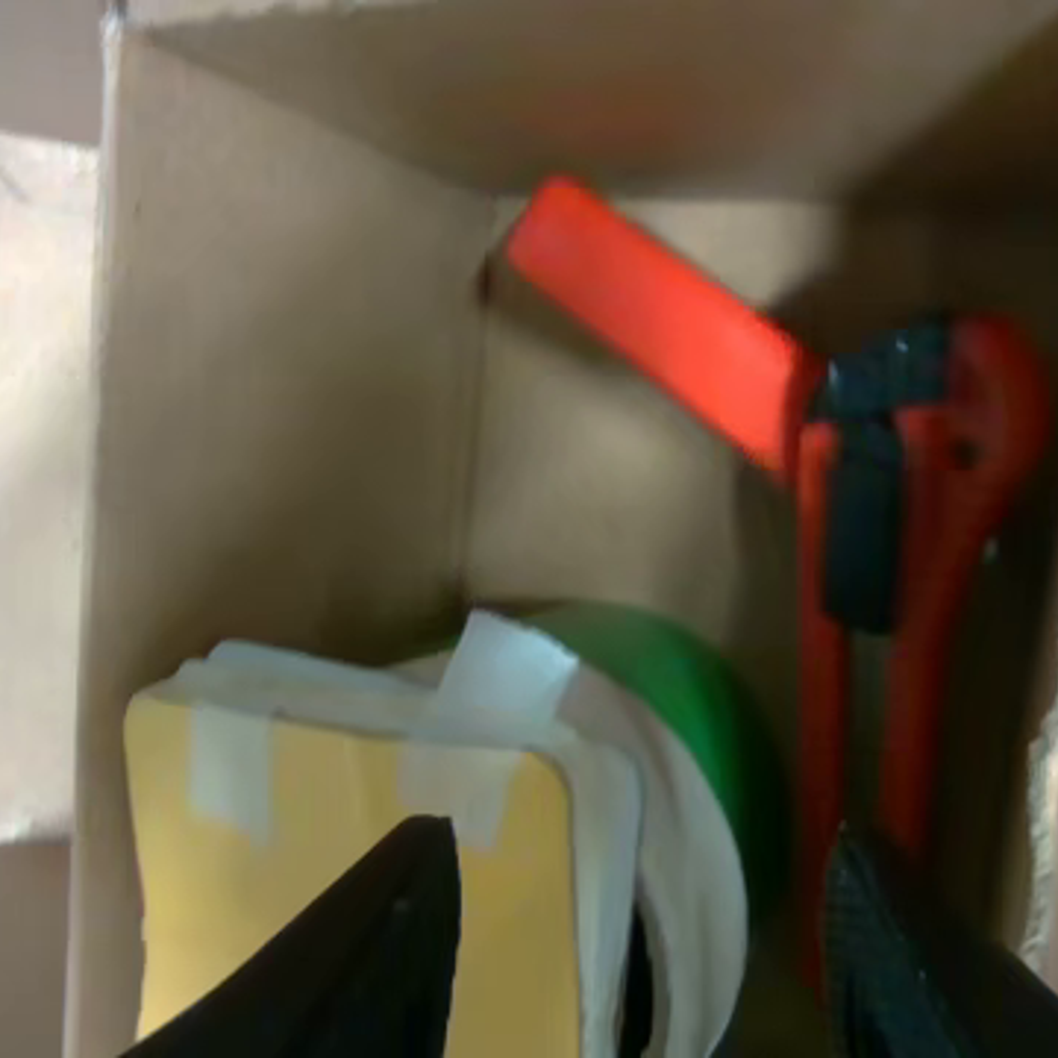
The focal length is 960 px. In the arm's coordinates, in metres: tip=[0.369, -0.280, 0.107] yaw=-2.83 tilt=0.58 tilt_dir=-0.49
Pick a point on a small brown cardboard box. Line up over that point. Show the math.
Small brown cardboard box: at (386, 454)
Going straight down, the gripper lands at: (831, 693)
Offset right in the picture: about -0.098 m
Offset up in the picture: about 0.044 m
Picture right, in the arm's axes = (cos(yaw), sin(yaw)) = (cos(-2.83), sin(-2.83)) = (-0.952, -0.307)
Picture up, in the arm's axes = (-sin(yaw), cos(yaw)) = (0.307, -0.952)
Move = offset right * picture right + offset up * picture up = -0.098 * (-0.952, -0.307) + 0.044 * (0.307, -0.952) = (0.107, -0.012) m
New position = tip + move = (0.369, -0.280) + (0.107, -0.012) = (0.476, -0.292) m
Distance to move = sqrt(0.107^2 + (-0.012)^2) = 0.108 m
Already lined up (within 0.02 m)? 0.108 >= 0.02, so no
